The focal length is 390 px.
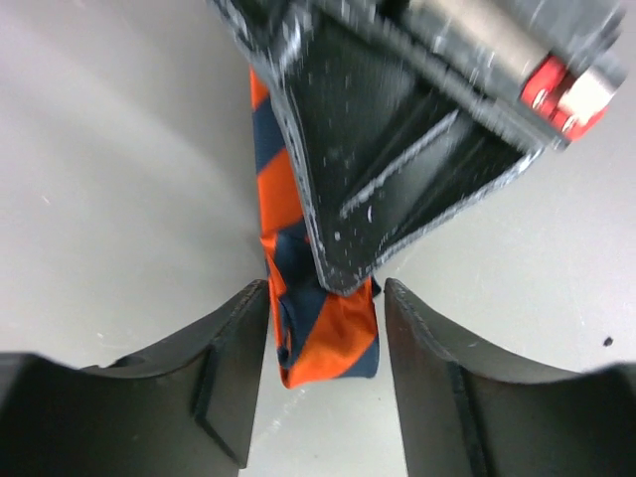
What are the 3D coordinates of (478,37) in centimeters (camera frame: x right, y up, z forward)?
(2.9, 3.7, 7.1)

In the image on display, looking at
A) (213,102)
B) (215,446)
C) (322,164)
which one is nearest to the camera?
(215,446)

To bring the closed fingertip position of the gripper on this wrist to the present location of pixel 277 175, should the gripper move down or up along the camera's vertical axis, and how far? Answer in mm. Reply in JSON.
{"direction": "up", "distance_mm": 43}

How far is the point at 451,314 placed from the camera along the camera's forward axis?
17.0 centimetres

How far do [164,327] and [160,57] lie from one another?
4.48 inches

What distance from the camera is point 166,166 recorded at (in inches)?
6.36

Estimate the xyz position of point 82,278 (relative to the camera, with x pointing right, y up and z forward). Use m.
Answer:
(-0.104, -0.017, 0.167)

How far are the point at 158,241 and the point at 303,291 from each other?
0.233 ft

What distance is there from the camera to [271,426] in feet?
0.58

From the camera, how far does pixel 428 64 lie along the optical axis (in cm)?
7.6

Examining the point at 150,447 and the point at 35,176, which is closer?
the point at 150,447

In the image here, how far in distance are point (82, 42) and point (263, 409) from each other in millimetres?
173

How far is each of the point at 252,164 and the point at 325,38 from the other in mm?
87

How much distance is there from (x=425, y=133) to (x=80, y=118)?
0.14 meters

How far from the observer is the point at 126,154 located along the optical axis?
0.16 meters

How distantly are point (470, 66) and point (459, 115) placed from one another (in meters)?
0.02

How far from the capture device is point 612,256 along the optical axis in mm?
169

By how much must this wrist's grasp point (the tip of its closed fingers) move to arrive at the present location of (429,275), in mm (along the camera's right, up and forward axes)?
(46, 3, 20)

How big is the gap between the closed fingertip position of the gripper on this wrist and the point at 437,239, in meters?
0.06

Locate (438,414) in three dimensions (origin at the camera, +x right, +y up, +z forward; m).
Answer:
(0.023, -0.034, 0.076)

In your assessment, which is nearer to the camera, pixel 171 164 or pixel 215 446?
pixel 215 446

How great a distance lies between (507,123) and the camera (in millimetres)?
82

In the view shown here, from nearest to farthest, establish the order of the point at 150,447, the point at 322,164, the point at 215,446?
the point at 150,447 → the point at 215,446 → the point at 322,164

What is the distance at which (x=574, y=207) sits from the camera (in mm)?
166

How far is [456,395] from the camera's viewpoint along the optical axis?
6.5 cm

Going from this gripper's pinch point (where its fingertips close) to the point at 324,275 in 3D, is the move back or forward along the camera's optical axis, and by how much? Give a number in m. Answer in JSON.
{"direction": "back", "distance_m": 0.020}

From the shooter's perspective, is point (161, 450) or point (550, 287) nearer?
point (161, 450)
